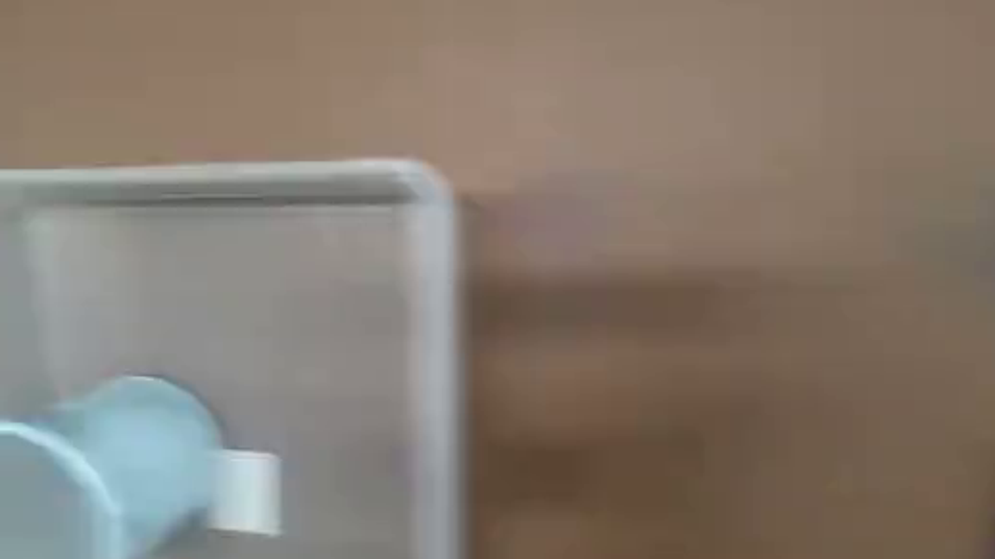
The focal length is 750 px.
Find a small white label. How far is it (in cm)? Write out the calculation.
Location: (242, 490)
Edge pixels: (242, 532), (251, 451)
Span in pixels = √((251 − 242)² + (532 − 451)²) = 81 px
True span ≈ 4.5 cm
Depth = focal length × true span ÷ span in pixels = 750 × 4.5 ÷ 81 = 41.7 cm
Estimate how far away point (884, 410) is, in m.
0.342
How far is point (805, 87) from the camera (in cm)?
32.0
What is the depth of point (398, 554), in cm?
38.7
